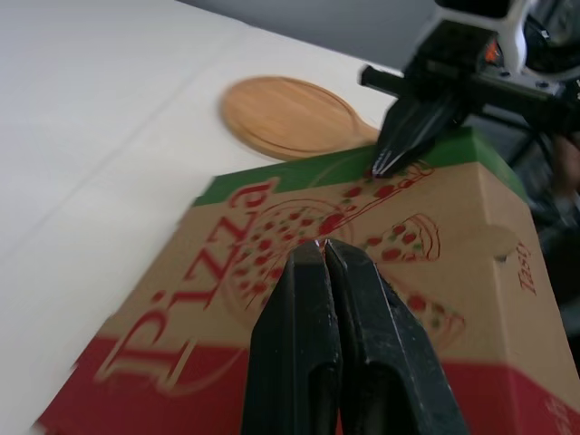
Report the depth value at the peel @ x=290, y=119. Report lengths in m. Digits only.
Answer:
0.486
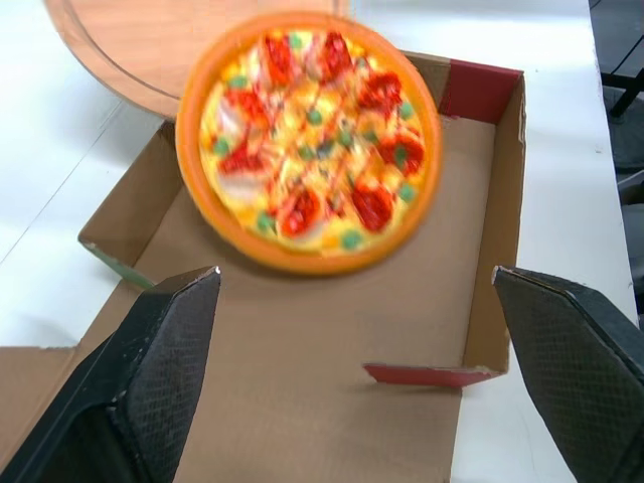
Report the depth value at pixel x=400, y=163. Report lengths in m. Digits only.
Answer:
0.252
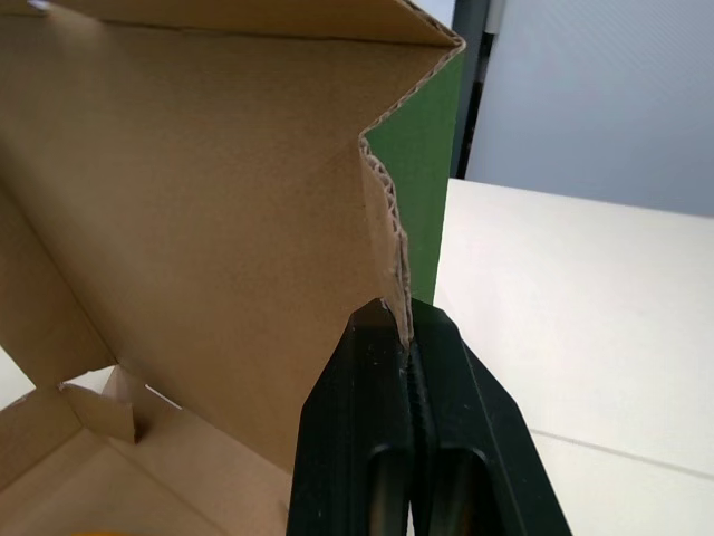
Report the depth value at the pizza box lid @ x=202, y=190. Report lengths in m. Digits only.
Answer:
0.147
